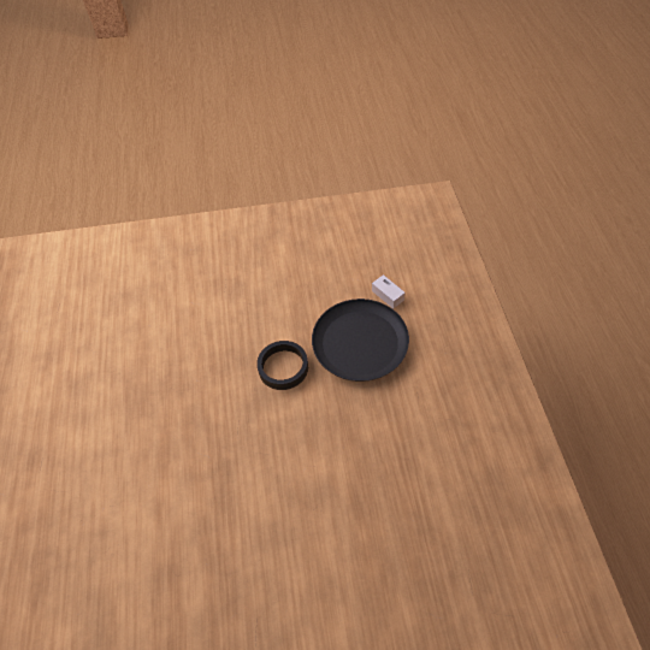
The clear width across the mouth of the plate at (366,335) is 18.3 centimetres.
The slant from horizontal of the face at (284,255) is 0 degrees.
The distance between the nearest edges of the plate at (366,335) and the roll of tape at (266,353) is 1.5 centimetres.
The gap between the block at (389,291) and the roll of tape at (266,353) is 20.2 centimetres.
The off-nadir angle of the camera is 34 degrees.
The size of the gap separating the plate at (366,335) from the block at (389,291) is 1.3 centimetres.
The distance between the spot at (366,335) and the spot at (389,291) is 10.4 centimetres.
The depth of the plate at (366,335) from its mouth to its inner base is 1.6 centimetres.
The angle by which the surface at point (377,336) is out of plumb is 90 degrees.
